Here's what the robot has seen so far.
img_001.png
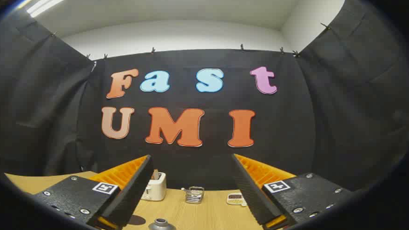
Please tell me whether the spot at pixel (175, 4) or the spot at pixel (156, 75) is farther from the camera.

the spot at pixel (175, 4)

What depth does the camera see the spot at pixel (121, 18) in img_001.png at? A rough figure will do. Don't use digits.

one thousand four hundred fifty-six millimetres

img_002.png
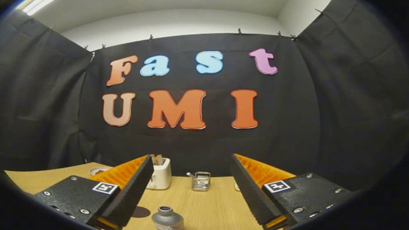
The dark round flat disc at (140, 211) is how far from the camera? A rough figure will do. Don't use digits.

four hundred twelve millimetres

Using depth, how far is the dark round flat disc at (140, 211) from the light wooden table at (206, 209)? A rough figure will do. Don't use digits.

two hundred forty-six millimetres

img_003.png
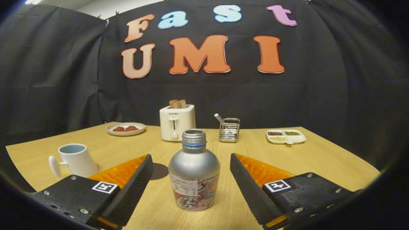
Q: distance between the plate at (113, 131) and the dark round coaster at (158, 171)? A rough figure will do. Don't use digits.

four hundred forty-five millimetres

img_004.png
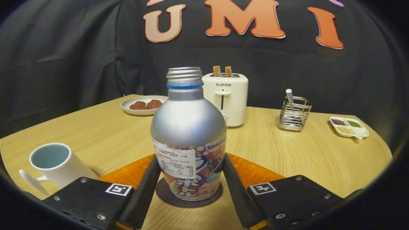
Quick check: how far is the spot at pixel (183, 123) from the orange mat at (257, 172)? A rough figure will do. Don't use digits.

seventy-five millimetres

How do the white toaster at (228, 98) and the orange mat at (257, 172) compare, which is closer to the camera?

the orange mat

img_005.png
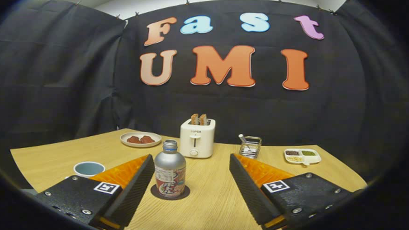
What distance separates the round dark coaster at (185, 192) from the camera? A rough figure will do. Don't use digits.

three hundred forty-four millimetres

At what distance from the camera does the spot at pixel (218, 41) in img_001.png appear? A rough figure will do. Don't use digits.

one thousand six hundred thirty-four millimetres

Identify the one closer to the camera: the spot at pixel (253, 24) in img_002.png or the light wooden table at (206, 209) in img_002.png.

the light wooden table at (206, 209) in img_002.png

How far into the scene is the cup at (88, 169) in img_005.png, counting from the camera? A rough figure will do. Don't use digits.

two hundred sixty-one millimetres

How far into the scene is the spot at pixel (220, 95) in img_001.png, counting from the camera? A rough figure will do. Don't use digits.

nine hundred ninety-two millimetres

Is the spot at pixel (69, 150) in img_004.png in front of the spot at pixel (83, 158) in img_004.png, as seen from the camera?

yes

